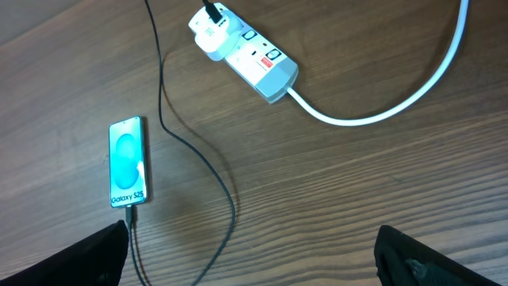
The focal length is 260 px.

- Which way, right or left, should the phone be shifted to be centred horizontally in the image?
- right
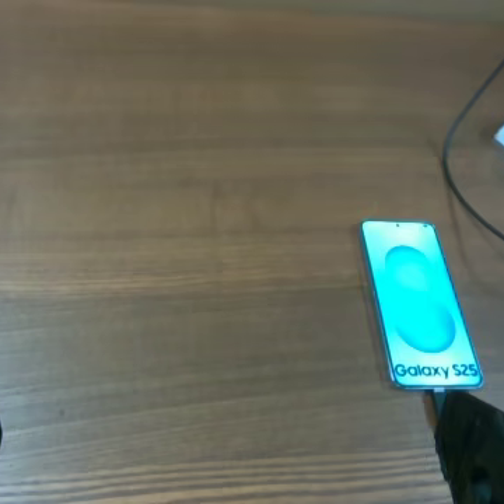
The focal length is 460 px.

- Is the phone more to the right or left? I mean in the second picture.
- right
